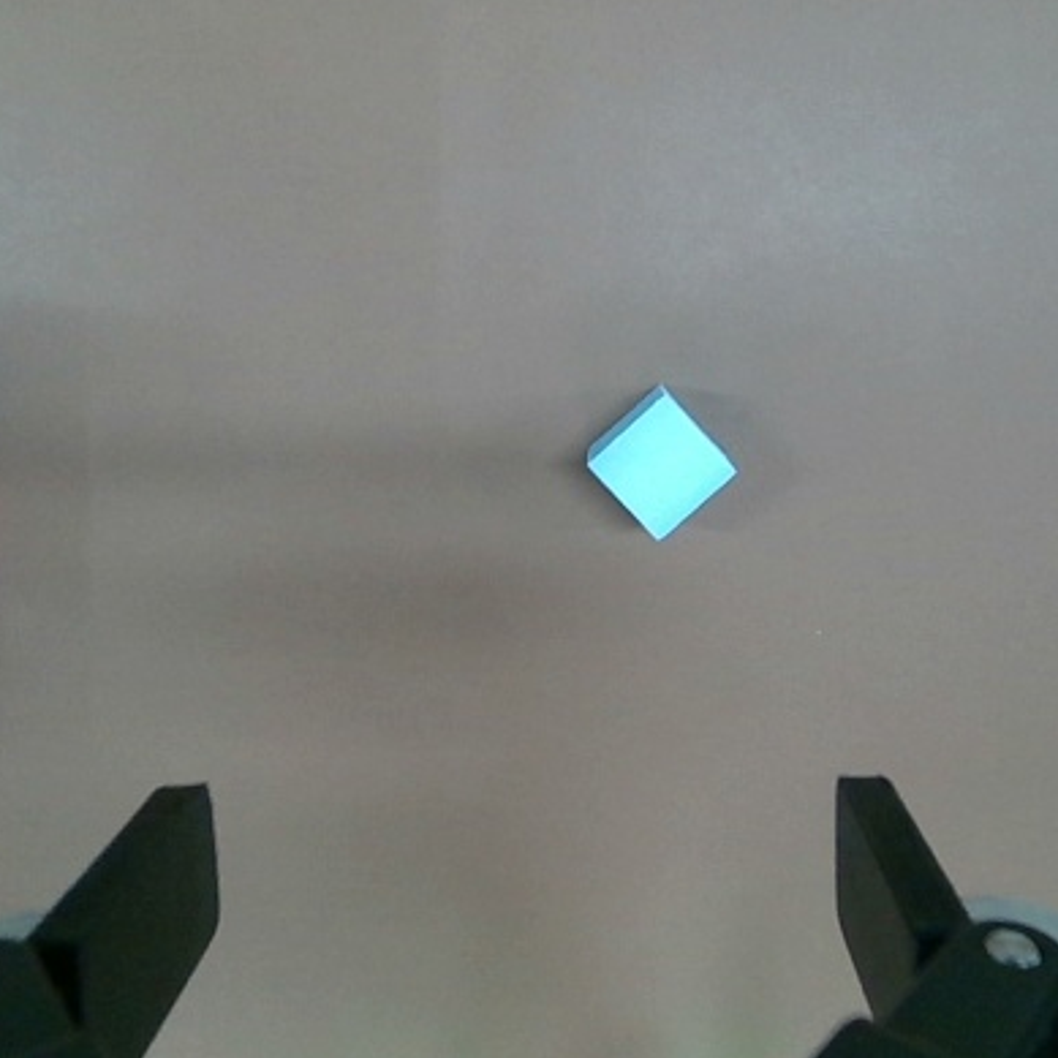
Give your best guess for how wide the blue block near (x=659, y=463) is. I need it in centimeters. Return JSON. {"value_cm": 6}
